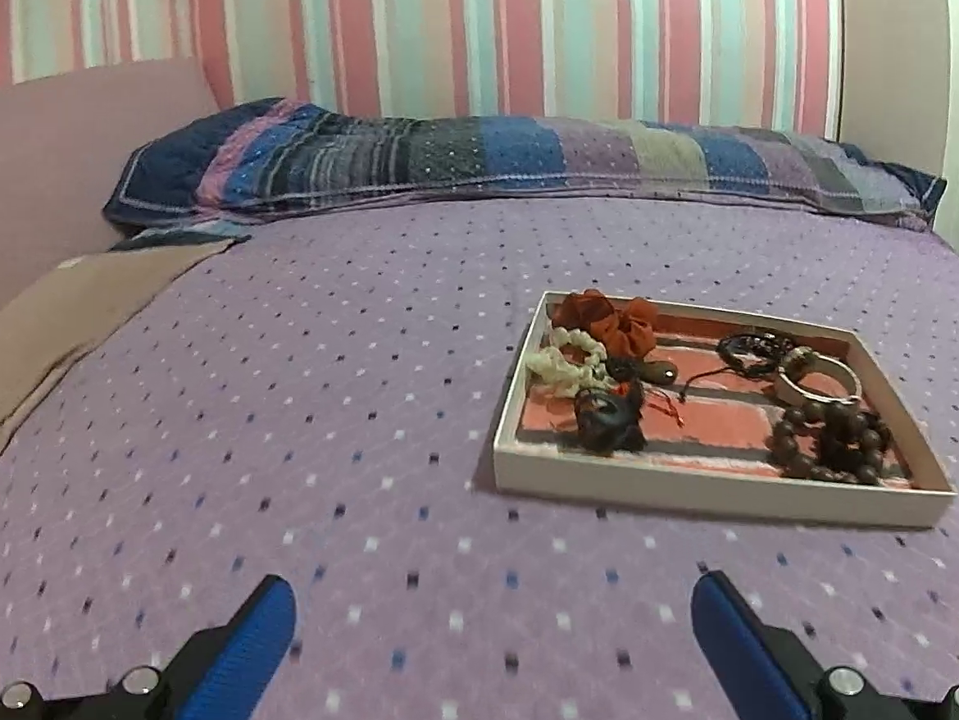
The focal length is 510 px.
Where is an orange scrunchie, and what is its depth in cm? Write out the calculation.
Position in the image: (623, 330)
Endpoints: (554, 312), (654, 332)
Apparent size = sqrt((654 - 554)^2 + (332 - 312)^2) = 102 px
True size: about 9.0 cm
Distance = focal length * true size / apparent size = 510 * 9.0 / 102 = 45.0 cm
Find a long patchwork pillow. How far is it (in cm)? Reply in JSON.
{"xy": [264, 160], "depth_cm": 99.5}
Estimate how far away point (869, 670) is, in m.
0.188
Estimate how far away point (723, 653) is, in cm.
9.2
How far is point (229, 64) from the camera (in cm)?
124.5
